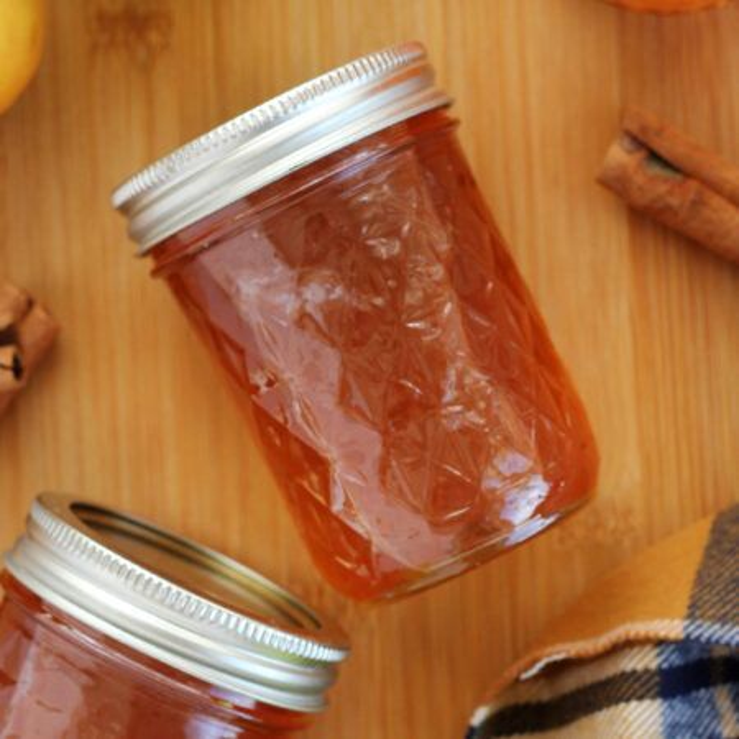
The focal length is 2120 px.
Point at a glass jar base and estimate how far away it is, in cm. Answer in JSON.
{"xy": [478, 554], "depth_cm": 44.8}
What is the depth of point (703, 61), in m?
0.488
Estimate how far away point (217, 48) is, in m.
0.488
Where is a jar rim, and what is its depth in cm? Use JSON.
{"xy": [276, 140], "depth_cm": 42.0}
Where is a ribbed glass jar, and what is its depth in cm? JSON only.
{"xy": [371, 325], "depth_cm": 43.2}
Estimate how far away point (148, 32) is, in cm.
48.9
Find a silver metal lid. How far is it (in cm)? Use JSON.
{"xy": [176, 603], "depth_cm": 42.2}
